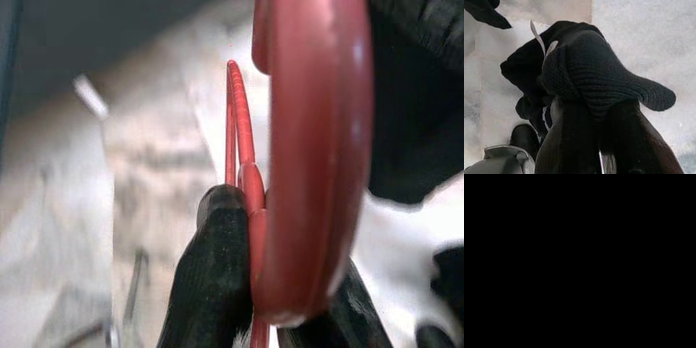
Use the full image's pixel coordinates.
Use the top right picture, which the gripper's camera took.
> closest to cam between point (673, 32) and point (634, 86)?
Point (634, 86)
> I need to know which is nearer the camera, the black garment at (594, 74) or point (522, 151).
The black garment at (594, 74)
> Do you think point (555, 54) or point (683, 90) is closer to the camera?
Point (555, 54)
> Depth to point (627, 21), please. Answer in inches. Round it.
27in
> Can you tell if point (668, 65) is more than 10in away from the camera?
Yes
